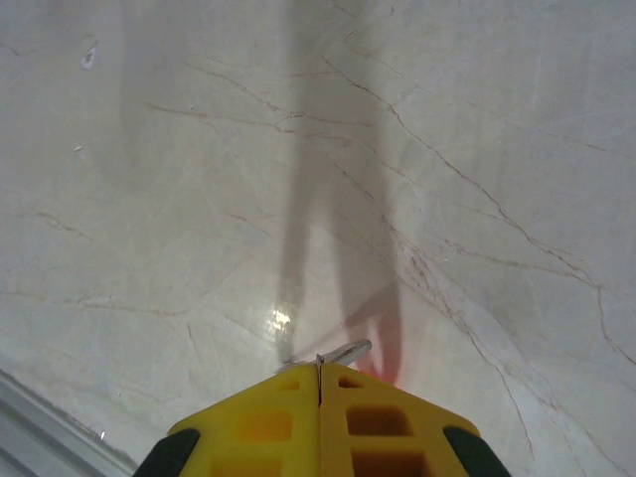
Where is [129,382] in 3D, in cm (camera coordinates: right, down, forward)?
(-8.2, 6.3, 17.2)

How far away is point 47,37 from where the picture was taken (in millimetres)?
155

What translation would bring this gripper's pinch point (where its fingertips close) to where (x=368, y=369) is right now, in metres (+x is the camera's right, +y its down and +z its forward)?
(0.017, 0.009, 0.042)

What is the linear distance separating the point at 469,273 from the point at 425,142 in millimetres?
42

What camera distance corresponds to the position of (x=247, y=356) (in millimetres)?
149

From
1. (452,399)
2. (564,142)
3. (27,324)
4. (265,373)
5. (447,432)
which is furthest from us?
(27,324)

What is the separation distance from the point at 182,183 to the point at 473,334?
0.373ft

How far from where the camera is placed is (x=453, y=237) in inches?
4.65

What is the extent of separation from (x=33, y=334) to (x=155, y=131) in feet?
0.40

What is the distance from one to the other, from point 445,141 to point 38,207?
0.564ft

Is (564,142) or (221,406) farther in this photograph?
(564,142)

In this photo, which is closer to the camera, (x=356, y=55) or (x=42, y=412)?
(x=356, y=55)

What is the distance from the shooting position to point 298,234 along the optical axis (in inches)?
5.28

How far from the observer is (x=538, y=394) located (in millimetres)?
118

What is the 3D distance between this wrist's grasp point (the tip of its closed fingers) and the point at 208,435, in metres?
0.04

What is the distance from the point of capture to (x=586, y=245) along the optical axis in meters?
0.11

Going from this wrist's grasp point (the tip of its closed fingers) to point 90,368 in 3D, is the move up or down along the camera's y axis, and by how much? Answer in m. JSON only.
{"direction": "down", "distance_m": 0.024}

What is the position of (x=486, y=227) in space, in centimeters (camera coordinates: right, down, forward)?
(5.1, -0.4, 11.5)

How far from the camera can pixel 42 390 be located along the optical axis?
192 millimetres

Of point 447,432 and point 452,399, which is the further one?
point 452,399

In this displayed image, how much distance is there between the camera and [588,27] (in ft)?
0.33

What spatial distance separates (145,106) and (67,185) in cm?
5.3

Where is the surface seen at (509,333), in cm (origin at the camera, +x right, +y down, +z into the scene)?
(5.9, 2.8, 11.8)

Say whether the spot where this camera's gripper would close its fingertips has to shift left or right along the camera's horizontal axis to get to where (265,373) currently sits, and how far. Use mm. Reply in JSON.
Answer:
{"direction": "left", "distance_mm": 20}

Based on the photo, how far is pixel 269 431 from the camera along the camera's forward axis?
0.241 feet

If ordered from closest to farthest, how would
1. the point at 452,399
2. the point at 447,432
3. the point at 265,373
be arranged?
the point at 447,432, the point at 452,399, the point at 265,373

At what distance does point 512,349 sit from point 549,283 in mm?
23
